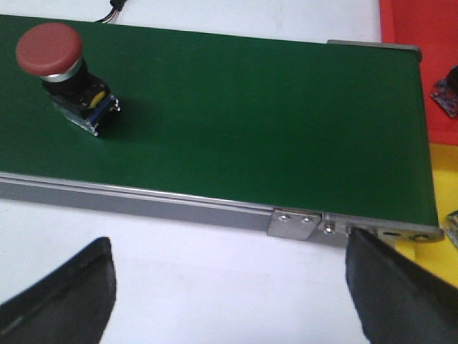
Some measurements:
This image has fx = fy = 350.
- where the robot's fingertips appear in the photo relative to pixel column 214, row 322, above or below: above
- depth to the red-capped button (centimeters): 20.2
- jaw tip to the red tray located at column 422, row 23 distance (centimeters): 40.4
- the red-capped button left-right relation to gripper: left
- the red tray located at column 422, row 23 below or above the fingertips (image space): above
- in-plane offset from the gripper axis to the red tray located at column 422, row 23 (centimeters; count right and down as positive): (21.5, -7.8)
